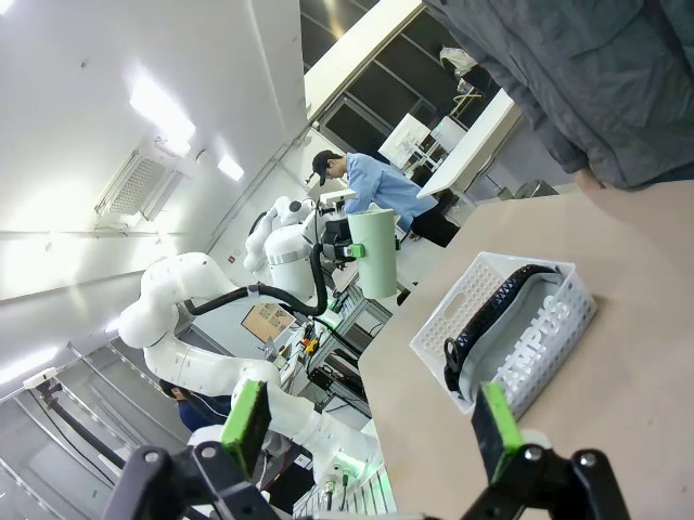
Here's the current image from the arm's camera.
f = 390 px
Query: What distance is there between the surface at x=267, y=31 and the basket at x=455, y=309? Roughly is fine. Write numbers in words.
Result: Two thousand nine hundred twenty millimetres.
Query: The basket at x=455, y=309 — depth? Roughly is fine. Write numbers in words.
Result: Six hundred eighty-one millimetres.
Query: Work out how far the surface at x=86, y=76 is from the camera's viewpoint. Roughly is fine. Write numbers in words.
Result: One thousand four hundred seventy-seven millimetres.
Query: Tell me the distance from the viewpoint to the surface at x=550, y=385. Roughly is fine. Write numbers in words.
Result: Four hundred ten millimetres.
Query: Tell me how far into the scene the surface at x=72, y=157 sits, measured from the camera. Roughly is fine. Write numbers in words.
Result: One thousand eight hundred nine millimetres.
